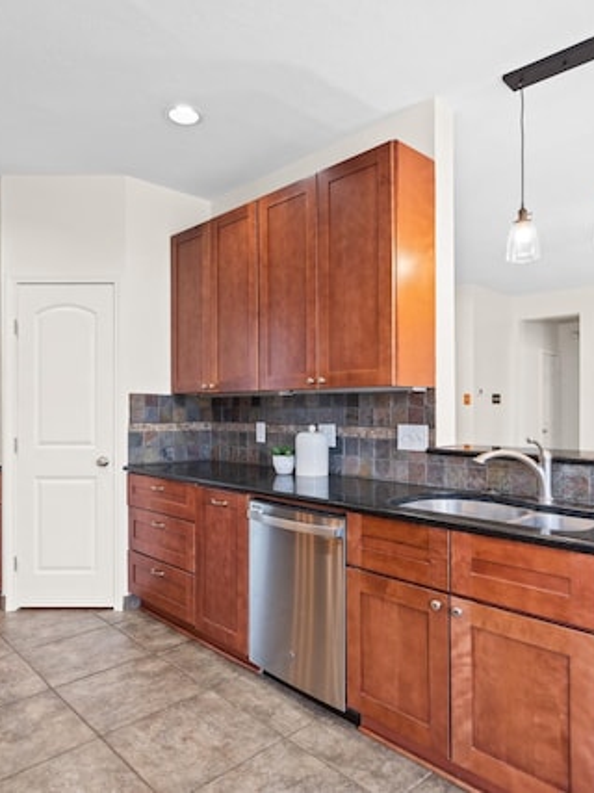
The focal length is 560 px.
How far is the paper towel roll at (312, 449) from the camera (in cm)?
303.5
